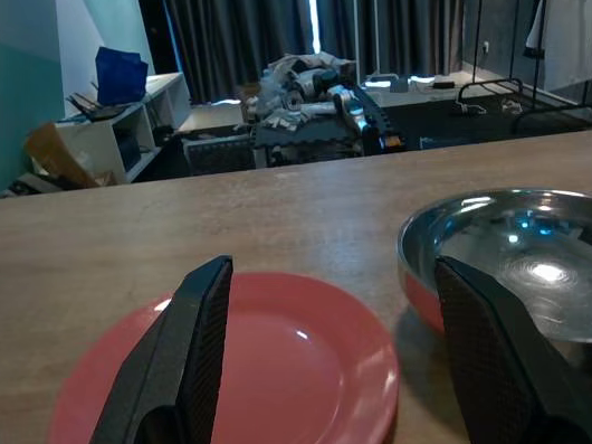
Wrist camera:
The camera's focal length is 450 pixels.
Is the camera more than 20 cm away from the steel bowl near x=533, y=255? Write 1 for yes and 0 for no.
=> 1
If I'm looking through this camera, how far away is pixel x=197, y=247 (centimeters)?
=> Maybe 44.9 cm.
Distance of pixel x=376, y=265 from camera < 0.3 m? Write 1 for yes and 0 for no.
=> 0
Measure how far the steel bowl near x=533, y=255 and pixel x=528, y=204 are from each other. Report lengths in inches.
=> I'd say 1.5 in.
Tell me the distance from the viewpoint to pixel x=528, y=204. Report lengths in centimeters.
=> About 31.2 cm from the camera.
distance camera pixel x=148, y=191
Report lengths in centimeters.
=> Maybe 62.5 cm.
